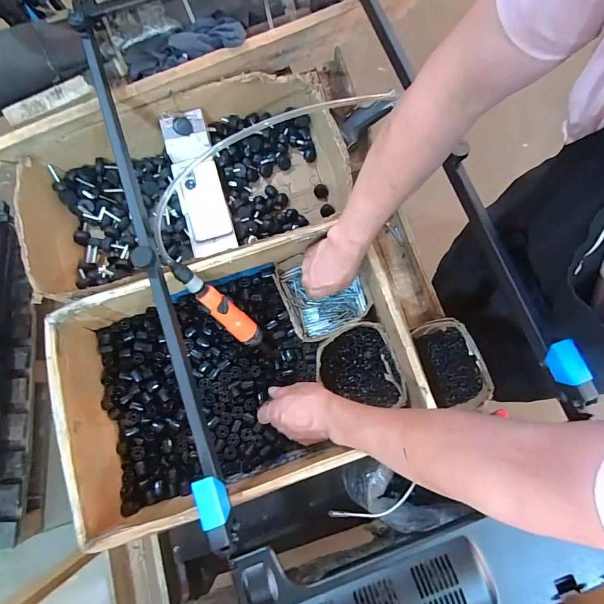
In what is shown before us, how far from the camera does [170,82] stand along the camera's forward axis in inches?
26.06

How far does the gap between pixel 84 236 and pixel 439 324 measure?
73.6 centimetres

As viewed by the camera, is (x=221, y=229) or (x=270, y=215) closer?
(x=221, y=229)

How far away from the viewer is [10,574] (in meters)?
1.279

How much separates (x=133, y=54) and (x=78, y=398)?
62.8cm

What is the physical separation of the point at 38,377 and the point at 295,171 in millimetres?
1241

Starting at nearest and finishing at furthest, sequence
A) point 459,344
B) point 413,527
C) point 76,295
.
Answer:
1. point 413,527
2. point 76,295
3. point 459,344

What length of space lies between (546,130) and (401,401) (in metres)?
1.466

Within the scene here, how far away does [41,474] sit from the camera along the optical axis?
1341 mm

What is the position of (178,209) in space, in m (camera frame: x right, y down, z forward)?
(-0.251, -0.189, 0.740)

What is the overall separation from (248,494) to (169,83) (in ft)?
2.311

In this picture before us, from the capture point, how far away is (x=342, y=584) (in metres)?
0.427

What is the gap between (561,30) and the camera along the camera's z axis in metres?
0.269

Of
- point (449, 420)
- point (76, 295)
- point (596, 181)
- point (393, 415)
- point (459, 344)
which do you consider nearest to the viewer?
point (596, 181)

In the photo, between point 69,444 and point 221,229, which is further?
point 221,229

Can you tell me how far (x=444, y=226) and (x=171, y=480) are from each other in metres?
1.373

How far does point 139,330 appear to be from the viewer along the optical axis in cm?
68.6

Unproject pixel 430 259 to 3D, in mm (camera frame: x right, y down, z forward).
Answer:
(549, -182, 1543)

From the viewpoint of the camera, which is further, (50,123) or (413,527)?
(50,123)

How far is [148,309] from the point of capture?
67.9 centimetres

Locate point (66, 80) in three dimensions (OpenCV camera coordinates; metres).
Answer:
(-0.461, -0.434, 0.707)

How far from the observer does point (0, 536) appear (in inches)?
46.99

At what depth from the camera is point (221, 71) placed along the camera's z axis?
0.681 m
